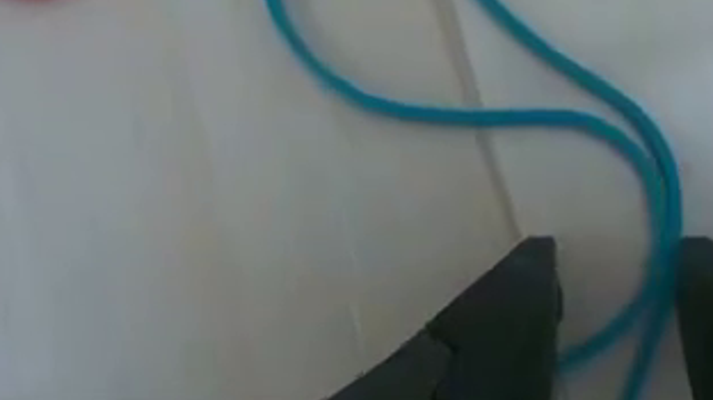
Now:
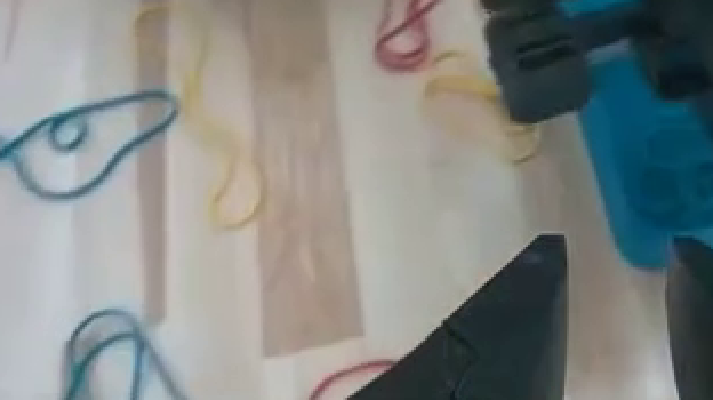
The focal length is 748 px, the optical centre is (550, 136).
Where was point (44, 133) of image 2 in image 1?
out of view
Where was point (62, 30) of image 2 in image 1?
out of view
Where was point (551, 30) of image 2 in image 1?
out of view
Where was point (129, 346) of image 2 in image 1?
out of view
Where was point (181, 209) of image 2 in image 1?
out of view
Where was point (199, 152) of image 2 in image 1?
out of view
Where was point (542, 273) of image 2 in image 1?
on the gripper
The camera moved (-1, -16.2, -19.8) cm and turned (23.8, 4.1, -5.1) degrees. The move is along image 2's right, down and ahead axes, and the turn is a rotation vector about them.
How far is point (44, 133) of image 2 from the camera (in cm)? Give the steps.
Same point in image 1: out of view, so can't triangulate
Estimated depth ≈ 39.0 cm
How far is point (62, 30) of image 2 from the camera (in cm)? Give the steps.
Same point in image 1: out of view, so can't triangulate
Estimated depth ≈ 42.3 cm
